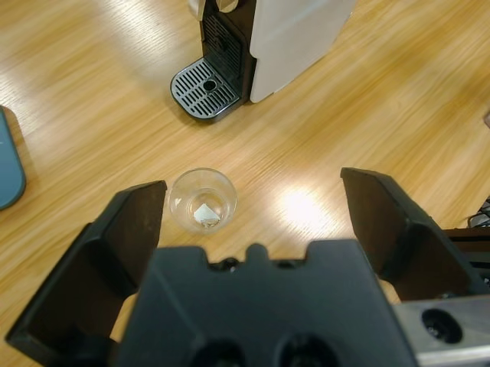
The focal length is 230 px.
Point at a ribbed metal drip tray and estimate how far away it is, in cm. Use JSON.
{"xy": [200, 89], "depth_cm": 32.5}
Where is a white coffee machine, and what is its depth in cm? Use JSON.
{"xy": [259, 42], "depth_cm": 23.5}
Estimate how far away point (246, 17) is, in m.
0.215
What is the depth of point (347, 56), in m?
0.402
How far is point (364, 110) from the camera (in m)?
0.386
